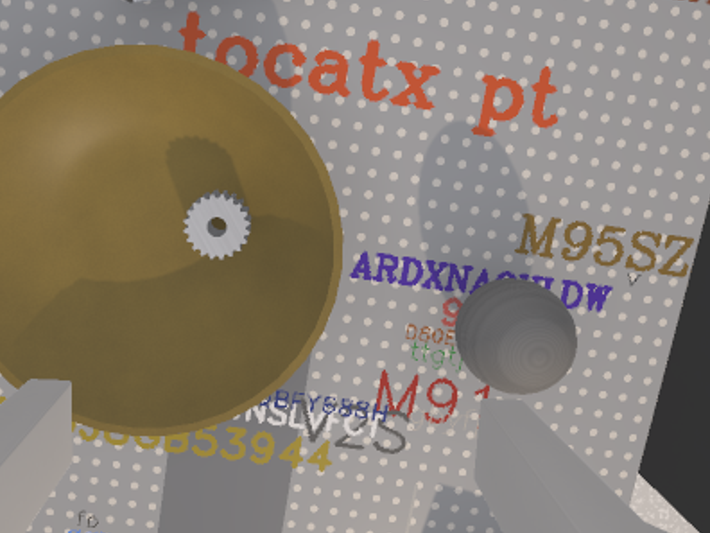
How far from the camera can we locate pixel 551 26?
0.21 metres

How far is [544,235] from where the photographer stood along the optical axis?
22.8 cm

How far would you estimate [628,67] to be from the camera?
216 millimetres

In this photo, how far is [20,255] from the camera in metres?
0.19

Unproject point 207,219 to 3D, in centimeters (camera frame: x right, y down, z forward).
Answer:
(-5.1, -1.6, 19.1)

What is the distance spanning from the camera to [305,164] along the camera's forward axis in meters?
0.18

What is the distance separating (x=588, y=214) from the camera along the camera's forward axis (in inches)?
8.97

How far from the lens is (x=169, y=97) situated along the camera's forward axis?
0.597 feet

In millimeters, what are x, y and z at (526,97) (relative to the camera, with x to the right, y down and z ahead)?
(62, -63, 213)

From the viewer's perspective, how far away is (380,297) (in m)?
0.23

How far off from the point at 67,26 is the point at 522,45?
0.16 meters
